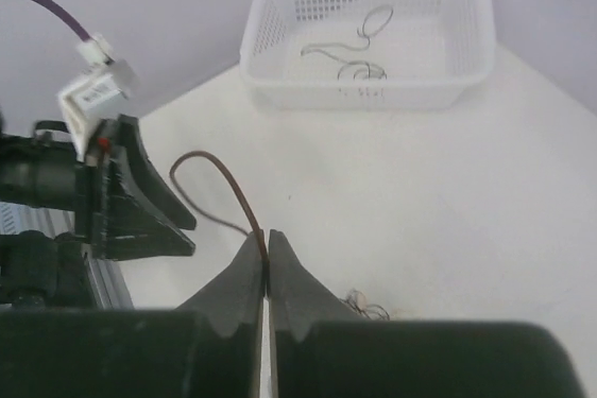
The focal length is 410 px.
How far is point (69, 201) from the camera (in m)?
0.321
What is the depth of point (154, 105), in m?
0.800
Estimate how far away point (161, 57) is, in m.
0.773
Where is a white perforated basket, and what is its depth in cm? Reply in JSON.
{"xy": [435, 47], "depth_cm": 70.5}
